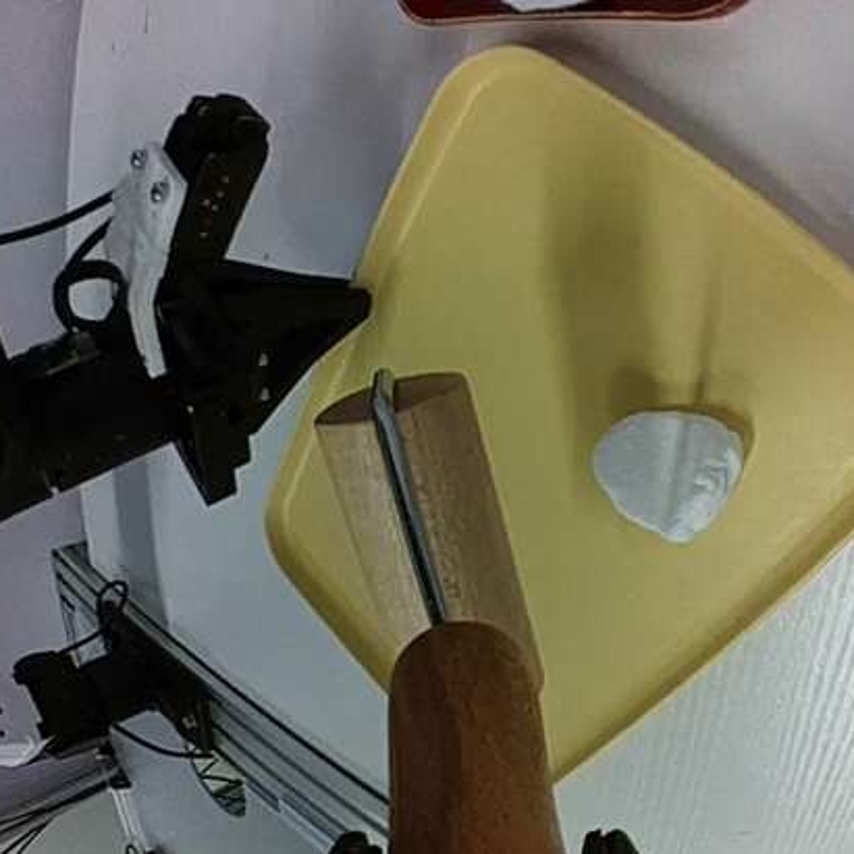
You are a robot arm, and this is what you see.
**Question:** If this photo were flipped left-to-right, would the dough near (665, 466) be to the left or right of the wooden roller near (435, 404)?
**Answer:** left

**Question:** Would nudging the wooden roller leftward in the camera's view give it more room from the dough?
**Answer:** yes

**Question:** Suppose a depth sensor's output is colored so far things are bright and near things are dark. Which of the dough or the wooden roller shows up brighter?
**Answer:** the dough

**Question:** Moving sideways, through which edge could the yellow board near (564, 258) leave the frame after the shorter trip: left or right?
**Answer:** right

